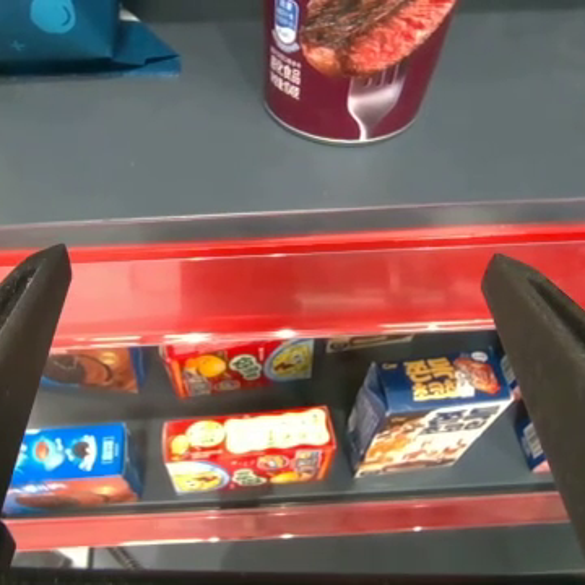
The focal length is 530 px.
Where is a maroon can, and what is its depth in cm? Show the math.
Position in the image: (351, 47)
Edge pixels: (267, 71), (431, 71)
Size in pixels = 431 - 267 = 164 px
Actual size ~ 6.1 cm
Depth = focal length * actual size / size in pixels = 530 * 6.1 / 164 = 19.7 cm
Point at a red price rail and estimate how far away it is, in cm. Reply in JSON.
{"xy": [387, 281], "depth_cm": 19.9}
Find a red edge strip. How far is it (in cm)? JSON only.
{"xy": [348, 519], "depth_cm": 49.8}
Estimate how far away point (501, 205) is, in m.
0.19
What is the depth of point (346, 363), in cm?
56.8
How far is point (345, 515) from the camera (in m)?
0.50
